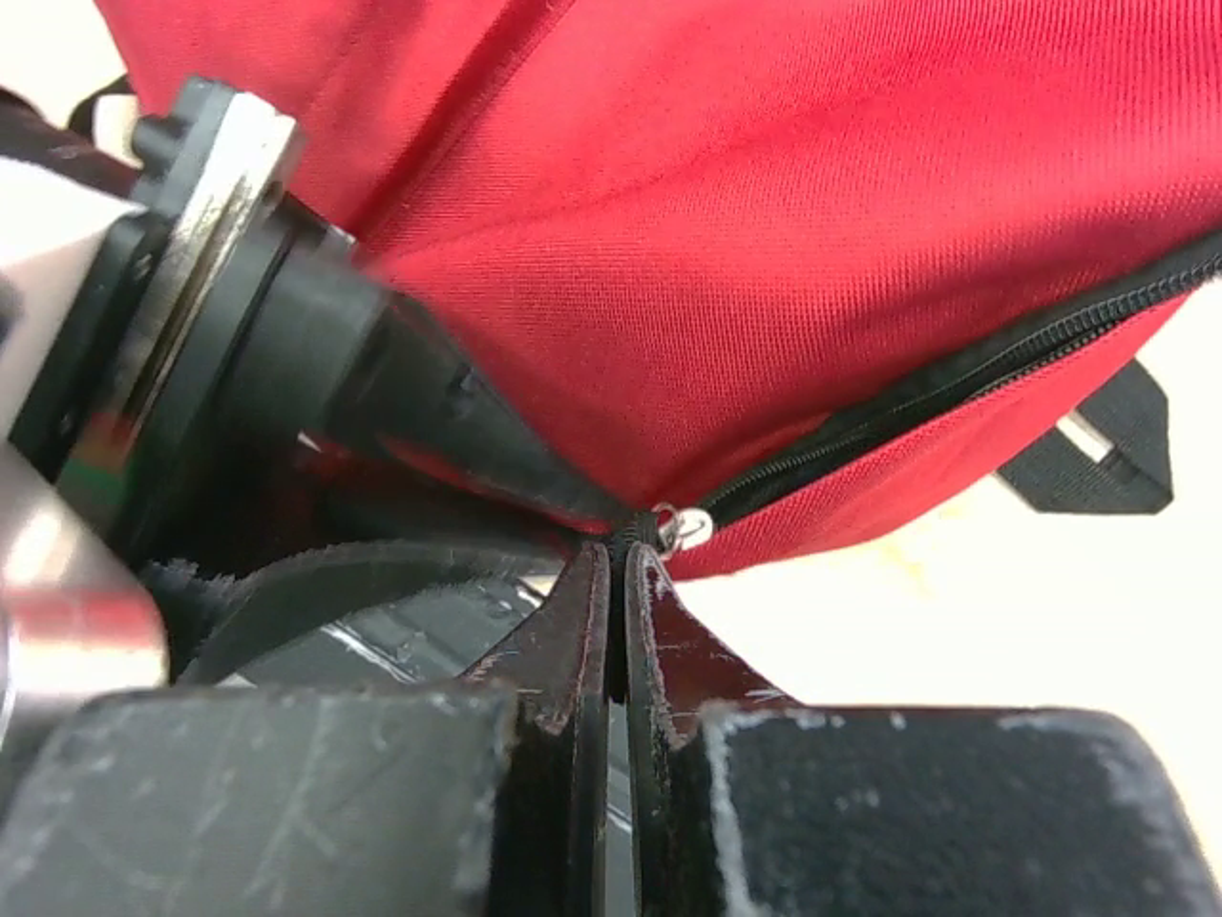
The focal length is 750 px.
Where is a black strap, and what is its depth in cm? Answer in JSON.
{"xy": [1054, 476], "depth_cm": 25.9}
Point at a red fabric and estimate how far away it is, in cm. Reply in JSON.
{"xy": [694, 218], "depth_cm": 15.3}
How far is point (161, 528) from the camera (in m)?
0.103
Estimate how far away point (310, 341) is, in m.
0.096
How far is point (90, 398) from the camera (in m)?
0.090
